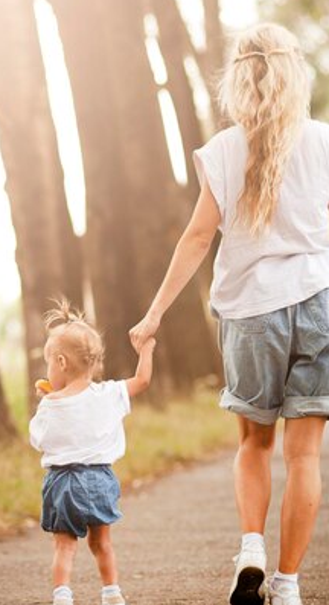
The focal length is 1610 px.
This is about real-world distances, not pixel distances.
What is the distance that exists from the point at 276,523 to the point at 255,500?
3476 millimetres

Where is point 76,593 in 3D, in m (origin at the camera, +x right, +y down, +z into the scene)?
(-0.37, 1.23, 6.81)

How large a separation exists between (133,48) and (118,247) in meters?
2.61

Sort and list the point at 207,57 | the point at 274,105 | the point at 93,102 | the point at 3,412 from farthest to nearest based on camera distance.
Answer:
the point at 207,57, the point at 93,102, the point at 3,412, the point at 274,105

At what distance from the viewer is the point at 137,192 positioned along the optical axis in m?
19.7

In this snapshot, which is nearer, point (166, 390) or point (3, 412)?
point (3, 412)

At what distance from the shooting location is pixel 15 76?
1444 centimetres

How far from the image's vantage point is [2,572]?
299 inches

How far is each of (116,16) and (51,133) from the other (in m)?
4.39

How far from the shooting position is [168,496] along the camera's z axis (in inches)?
444

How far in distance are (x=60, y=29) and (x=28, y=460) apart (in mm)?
8428

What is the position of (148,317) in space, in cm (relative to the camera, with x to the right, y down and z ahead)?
(-6, 6, 591)

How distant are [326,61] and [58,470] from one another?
45545 mm

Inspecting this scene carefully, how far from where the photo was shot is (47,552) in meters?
8.34

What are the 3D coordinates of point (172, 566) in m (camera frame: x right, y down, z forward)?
(0.04, 1.24, 7.58)

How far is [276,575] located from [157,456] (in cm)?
821

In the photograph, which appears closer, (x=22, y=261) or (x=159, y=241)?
(x=22, y=261)

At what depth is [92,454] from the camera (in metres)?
5.79

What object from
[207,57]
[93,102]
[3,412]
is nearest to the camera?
[3,412]

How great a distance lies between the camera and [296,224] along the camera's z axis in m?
5.80

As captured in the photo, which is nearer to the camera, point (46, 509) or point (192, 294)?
point (46, 509)

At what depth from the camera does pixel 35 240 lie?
47.5 ft

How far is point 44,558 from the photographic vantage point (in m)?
8.06
